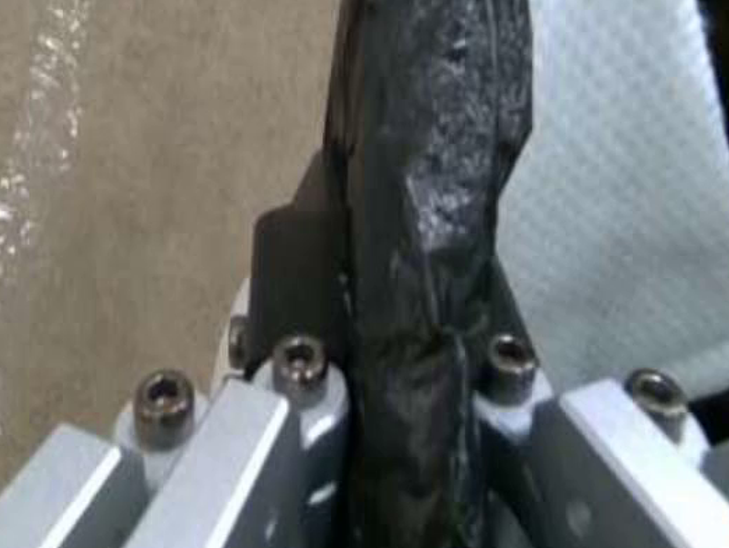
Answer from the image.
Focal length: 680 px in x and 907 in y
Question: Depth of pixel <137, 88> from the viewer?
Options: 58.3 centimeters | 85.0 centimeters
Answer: 58.3 centimeters

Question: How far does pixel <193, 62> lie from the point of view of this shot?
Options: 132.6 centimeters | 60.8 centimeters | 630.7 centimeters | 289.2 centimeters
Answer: 60.8 centimeters

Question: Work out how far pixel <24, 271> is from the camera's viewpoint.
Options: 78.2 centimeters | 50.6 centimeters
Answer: 50.6 centimeters

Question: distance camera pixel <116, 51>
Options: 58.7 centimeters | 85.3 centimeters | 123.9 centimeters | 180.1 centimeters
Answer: 58.7 centimeters

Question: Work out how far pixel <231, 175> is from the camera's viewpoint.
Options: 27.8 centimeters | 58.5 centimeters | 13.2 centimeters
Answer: 58.5 centimeters

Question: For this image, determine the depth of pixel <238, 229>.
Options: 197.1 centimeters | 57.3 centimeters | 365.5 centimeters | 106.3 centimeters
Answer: 57.3 centimeters

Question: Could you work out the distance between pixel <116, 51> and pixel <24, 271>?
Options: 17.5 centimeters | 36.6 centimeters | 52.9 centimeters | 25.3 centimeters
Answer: 17.5 centimeters

